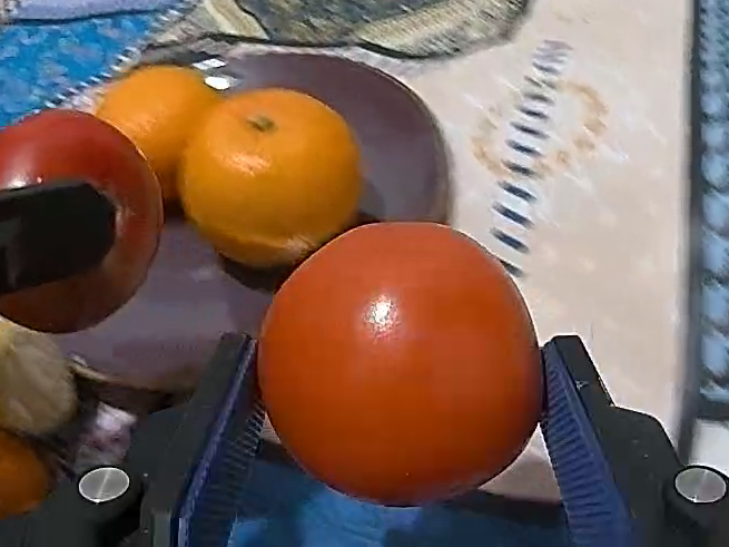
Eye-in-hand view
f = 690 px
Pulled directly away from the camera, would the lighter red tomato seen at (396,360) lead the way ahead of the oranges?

no

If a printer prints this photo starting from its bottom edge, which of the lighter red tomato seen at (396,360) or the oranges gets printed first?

the lighter red tomato

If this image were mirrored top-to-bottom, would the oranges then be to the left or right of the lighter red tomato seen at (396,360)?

left

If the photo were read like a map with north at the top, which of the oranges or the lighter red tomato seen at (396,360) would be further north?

the oranges

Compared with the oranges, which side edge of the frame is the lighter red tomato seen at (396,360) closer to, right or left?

right

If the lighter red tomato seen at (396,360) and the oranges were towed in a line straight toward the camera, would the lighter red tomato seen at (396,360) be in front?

yes

